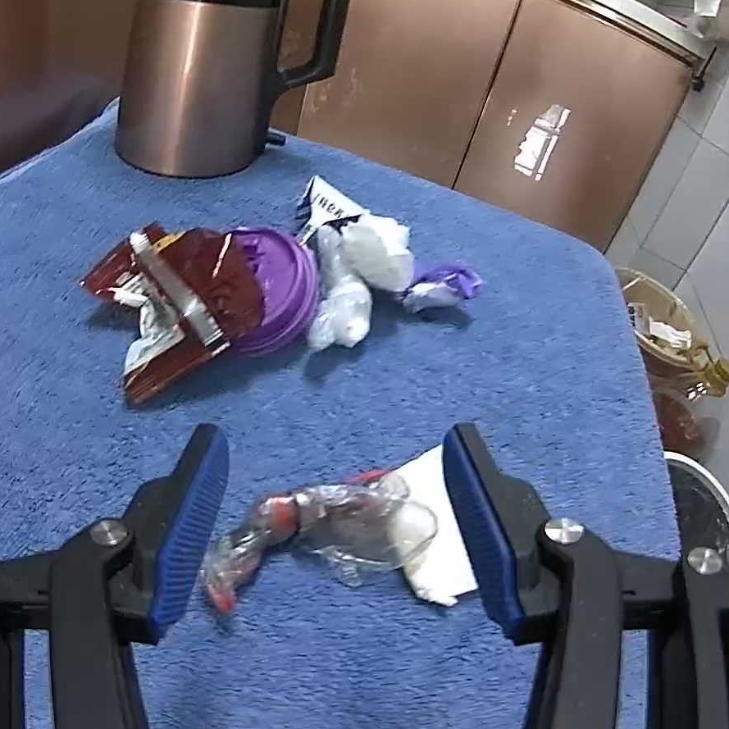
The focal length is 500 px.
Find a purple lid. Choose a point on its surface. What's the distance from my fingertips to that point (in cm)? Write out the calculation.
Where the fingertips would meet: pixel (334, 433), depth ≈ 13.1 cm
Purple lid: pixel (285, 273), depth ≈ 29.0 cm
Forward = object depth - fingertip depth = 29.0 - 13.1 = 15.9 cm
Right of the fingertips ≈ -2.9 cm
Down from the fingertips ≈ -5.1 cm
Straight-line distance = √(forward² + right² + down²) = √(15.9² + (-2.9)² + (-5.1)²) = 16.9 cm
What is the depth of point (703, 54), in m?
0.82
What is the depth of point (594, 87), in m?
1.00
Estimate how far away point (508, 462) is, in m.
0.28
